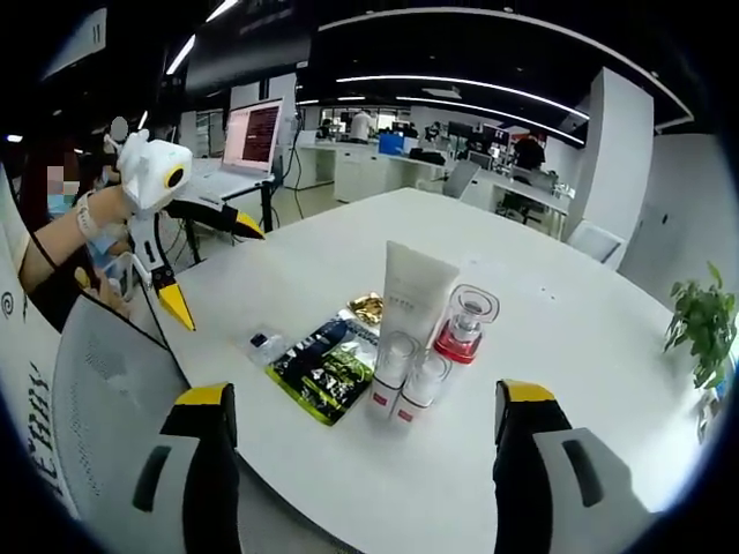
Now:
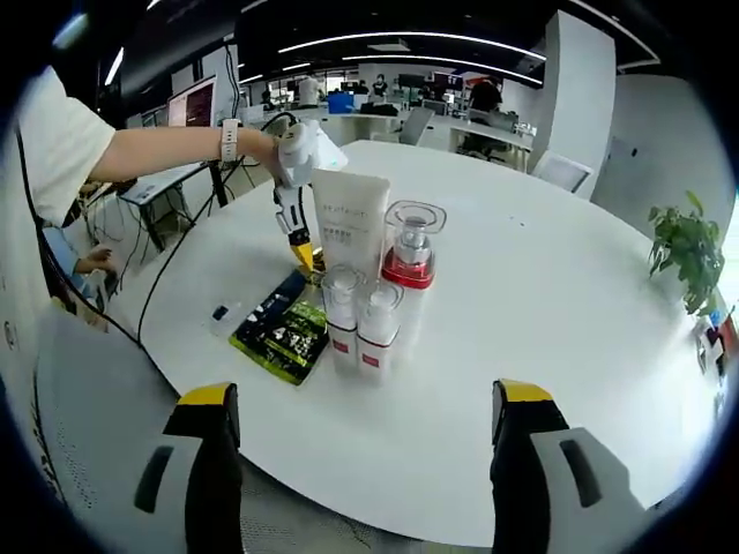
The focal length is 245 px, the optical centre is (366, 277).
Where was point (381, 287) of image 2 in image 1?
[431, 357]
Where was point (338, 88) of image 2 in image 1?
[389, 127]
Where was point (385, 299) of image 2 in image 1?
[435, 370]
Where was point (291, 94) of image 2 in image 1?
[343, 125]
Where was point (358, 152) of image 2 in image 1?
[406, 202]
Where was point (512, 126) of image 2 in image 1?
[551, 186]
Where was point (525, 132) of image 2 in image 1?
[563, 193]
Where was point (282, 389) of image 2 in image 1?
[313, 426]
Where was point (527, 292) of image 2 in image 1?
[547, 365]
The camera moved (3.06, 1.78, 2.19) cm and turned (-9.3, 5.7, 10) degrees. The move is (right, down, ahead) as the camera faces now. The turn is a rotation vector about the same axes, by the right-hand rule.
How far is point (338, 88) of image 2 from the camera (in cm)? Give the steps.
In image 1: (389, 127)
Lens distortion: too large to triangulate
Estimated depth ≈ 439.4 cm
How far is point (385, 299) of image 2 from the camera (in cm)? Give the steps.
In image 1: (435, 370)
Lens distortion: too large to triangulate
Estimated depth ≈ 16.4 cm
